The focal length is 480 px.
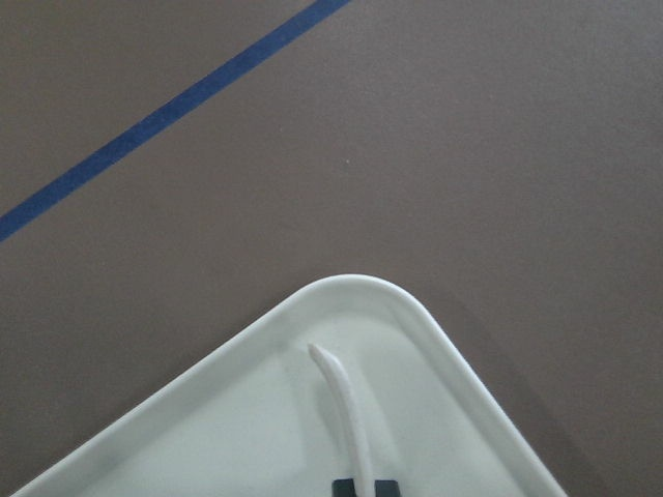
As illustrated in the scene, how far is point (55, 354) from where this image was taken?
18.8cm

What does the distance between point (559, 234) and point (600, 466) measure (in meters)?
0.082

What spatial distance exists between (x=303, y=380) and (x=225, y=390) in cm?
2.9

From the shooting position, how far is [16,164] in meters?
0.208

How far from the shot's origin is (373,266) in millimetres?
186

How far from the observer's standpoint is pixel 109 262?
19.5 centimetres

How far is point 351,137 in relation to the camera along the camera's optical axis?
0.653 feet

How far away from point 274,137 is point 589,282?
0.445ft

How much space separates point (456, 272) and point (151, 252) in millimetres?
121

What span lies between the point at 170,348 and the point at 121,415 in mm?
30

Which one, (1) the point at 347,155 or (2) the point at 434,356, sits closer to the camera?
(2) the point at 434,356

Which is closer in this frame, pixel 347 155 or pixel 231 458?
pixel 231 458

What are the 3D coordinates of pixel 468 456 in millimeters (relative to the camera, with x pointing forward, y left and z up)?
(165, -47, -70)

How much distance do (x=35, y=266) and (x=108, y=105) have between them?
2.98 inches

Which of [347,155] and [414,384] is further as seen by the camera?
[347,155]

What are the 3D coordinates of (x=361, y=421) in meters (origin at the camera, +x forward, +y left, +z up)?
(0.170, -0.010, -0.060)

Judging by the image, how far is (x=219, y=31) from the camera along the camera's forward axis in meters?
0.216

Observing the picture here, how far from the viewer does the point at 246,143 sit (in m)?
0.202

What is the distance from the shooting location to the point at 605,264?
0.179 metres

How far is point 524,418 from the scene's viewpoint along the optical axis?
169 millimetres

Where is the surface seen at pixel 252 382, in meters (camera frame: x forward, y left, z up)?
(0.177, 0.029, -0.048)
